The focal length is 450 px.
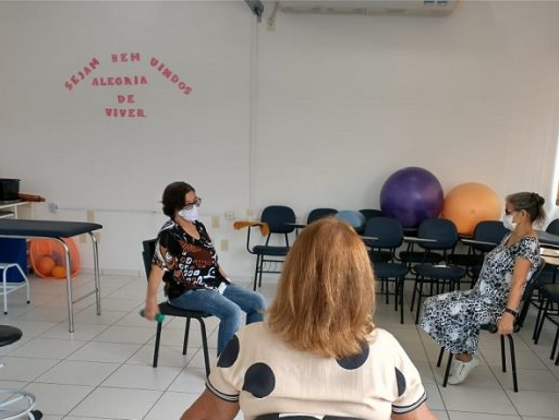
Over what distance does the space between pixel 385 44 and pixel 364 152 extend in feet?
3.83

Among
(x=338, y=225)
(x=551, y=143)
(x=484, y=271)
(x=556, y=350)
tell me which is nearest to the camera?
(x=338, y=225)

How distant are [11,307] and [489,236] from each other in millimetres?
4555

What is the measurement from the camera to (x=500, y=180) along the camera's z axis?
15.7 feet

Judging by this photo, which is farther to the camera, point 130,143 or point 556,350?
point 130,143

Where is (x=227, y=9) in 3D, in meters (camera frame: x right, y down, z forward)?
(-0.56, -2.18, 4.92)

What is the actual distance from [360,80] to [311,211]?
153 centimetres

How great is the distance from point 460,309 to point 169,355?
206 cm

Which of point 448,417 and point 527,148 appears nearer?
point 448,417

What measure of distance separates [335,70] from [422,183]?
1553 millimetres

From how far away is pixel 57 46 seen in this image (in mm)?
5286

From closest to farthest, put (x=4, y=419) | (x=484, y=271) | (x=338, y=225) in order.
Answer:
(x=338, y=225), (x=4, y=419), (x=484, y=271)

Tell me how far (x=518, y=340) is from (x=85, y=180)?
4.83 metres

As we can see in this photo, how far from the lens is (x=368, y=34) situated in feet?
15.6

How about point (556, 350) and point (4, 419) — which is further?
point (556, 350)

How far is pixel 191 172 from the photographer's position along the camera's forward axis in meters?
5.21

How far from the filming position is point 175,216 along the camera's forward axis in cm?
291

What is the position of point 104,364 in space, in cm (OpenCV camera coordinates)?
(-120, 106, 317)

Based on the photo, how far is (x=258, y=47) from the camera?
4.93m

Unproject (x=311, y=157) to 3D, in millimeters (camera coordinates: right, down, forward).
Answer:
(359, -587, 5022)

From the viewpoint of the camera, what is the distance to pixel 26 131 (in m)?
5.47

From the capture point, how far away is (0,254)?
15.6 feet

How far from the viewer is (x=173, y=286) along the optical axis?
2.93 metres
